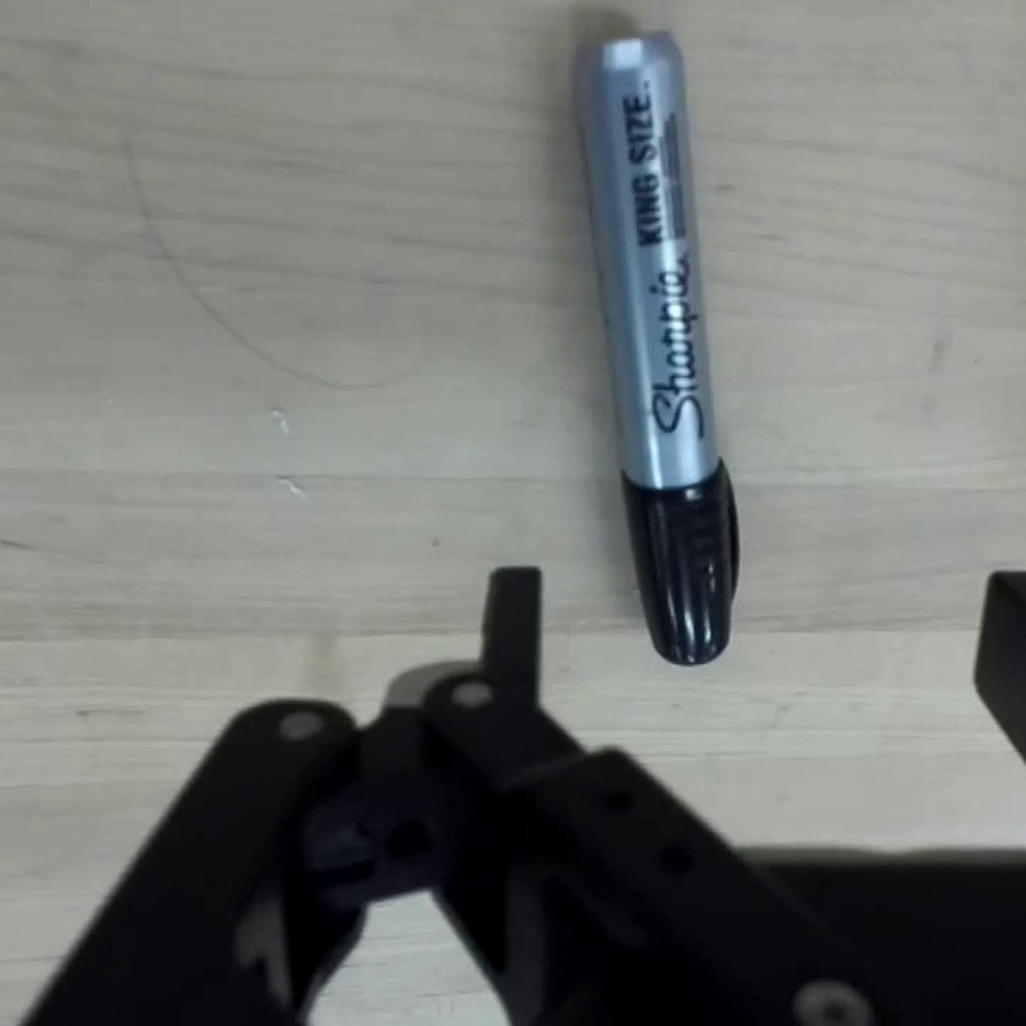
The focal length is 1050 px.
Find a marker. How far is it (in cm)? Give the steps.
Position in the image: (654, 301)
Opposite edges: (609, 357), (705, 345)
Size in pixels = √((705 - 609)² + (357 - 345)²) = 97 px
Actual size ≈ 2.0 cm
Distance from the camera = focal length × actual size / size in pixels = 1050 × 2.0 / 97 = 21.6 cm
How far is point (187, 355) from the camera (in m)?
0.217
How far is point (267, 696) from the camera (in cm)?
25.6
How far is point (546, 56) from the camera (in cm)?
20.3
